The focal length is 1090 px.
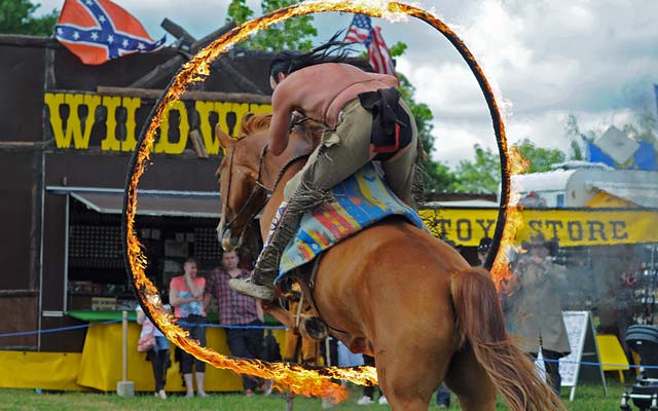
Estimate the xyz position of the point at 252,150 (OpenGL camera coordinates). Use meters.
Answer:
(-0.59, 0.43, -8.42)

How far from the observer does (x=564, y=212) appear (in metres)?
15.8

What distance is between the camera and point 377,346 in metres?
6.04

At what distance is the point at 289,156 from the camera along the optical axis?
7.80 meters

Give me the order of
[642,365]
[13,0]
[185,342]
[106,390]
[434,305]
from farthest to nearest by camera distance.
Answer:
1. [13,0]
2. [106,390]
3. [642,365]
4. [185,342]
5. [434,305]

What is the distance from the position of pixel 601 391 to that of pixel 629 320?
2.50 metres

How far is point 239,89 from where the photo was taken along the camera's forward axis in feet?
56.4

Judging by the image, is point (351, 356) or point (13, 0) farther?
point (13, 0)

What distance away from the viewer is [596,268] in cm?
1706

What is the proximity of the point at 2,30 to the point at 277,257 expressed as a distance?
44065 mm

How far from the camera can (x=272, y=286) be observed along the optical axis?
764 cm

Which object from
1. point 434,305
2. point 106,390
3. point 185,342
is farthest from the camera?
point 106,390

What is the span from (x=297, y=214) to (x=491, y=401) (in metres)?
1.73

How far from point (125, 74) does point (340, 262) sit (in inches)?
428

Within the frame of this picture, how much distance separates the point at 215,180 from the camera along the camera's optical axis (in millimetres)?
16953

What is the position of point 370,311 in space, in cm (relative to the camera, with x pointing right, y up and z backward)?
(24, -61, -619)

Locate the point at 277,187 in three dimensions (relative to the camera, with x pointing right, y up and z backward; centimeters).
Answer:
(-36, 13, -765)

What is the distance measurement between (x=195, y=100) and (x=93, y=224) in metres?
2.55

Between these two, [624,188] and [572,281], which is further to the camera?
[572,281]

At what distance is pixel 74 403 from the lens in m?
13.7

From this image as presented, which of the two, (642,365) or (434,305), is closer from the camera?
(434,305)

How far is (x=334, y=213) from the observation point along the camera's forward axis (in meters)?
6.74

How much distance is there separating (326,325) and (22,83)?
34.1ft
